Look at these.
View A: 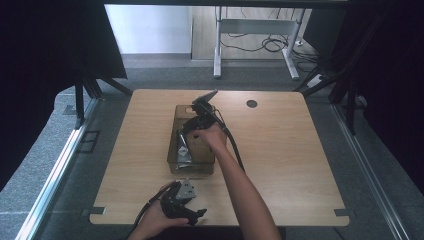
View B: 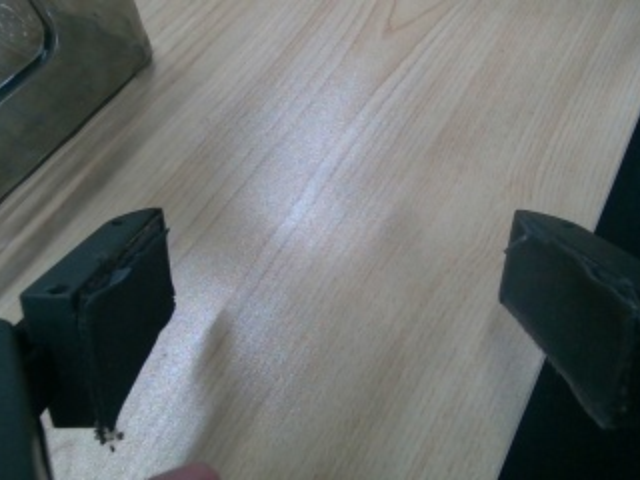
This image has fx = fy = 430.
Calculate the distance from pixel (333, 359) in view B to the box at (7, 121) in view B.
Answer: 117 mm
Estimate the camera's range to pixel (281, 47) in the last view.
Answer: 170 mm
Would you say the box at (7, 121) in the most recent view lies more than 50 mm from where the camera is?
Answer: Yep
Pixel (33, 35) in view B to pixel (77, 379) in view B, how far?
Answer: 100 mm
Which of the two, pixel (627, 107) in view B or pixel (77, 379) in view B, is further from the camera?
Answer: Pixel (627, 107) in view B
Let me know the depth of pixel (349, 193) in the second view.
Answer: 145 mm
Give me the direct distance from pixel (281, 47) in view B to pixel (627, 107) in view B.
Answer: 133 mm
